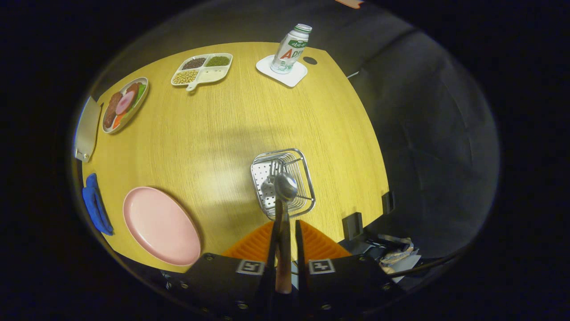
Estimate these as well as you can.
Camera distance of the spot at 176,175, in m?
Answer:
It's roughly 0.231 m from the lens.
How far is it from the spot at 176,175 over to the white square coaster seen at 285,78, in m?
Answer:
Estimated: 0.401 m.
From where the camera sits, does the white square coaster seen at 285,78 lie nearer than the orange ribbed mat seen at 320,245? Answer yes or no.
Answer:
No.
